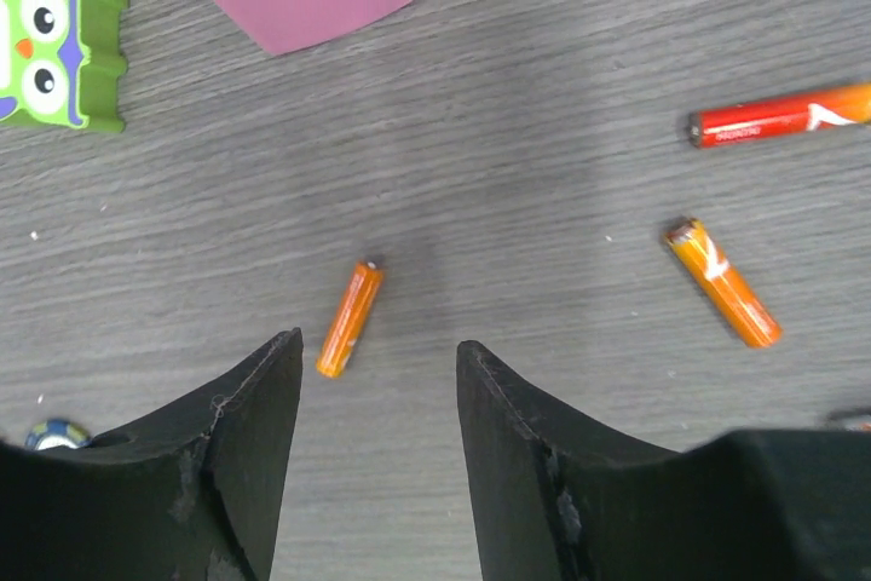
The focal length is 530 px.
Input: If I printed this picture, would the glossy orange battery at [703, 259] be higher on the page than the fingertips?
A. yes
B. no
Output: A
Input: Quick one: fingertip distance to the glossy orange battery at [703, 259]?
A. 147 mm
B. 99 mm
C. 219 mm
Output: B
